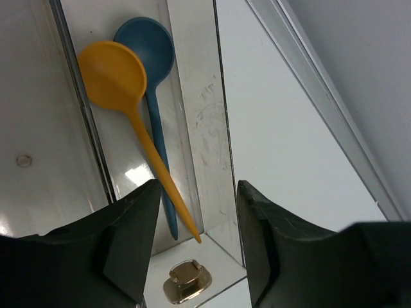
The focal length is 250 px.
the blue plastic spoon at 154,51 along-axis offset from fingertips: 8.1 centimeters
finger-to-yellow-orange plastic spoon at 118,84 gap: 8.4 centimeters
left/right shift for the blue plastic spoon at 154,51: 3.0 centimeters to the left
